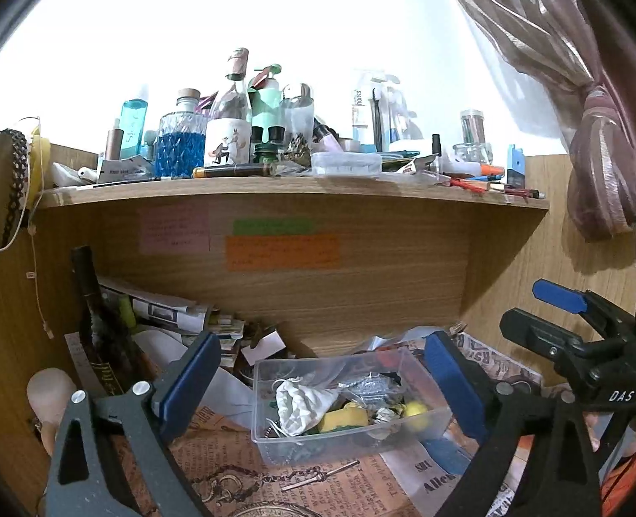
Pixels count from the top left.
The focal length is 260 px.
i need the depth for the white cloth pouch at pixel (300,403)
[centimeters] About 28.3cm from the camera.
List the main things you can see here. Bottles, wooden shelf, clear plastic bin, printed paper, sticky notes, curtain, gripper jaws
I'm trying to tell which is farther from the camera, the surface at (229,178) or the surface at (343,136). Looks like the surface at (343,136).
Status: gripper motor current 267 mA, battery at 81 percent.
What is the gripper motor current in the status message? The gripper motor current is 267 mA.
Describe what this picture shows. Black gripper jaws with blue pads reach toward a cluttered wooden shelf unit, with bottles along the top and a clear bin of small items on newspaper-like printed paper below.
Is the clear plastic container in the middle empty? No, it has several small items in it, including a white cloth bundle.
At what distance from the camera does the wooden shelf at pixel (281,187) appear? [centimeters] The depth is 22.7cm.
